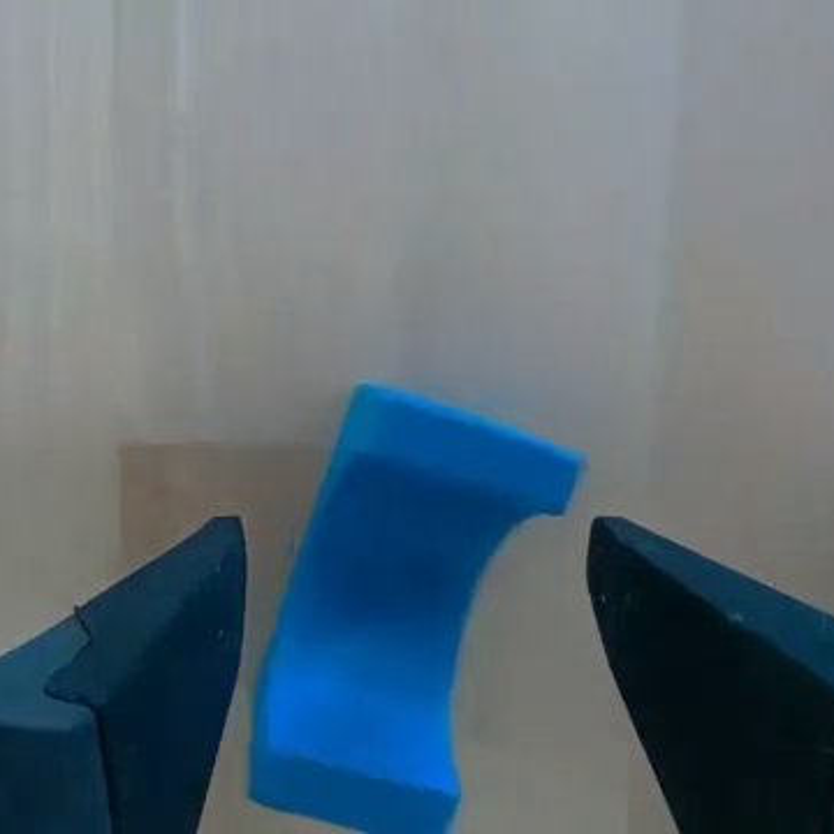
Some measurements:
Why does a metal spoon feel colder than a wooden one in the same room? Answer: Metal conducts heat away from your hand faster than wood does.
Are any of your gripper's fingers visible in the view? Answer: Yes, two of them.
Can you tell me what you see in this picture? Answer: A blue block with a curved cut-out sits on a wood-look surface between two dark gripper fingers.
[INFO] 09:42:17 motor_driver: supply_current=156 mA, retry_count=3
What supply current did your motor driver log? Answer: 156 mA
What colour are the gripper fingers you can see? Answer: Dark, almost black.
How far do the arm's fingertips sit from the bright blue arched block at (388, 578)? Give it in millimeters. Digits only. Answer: 10
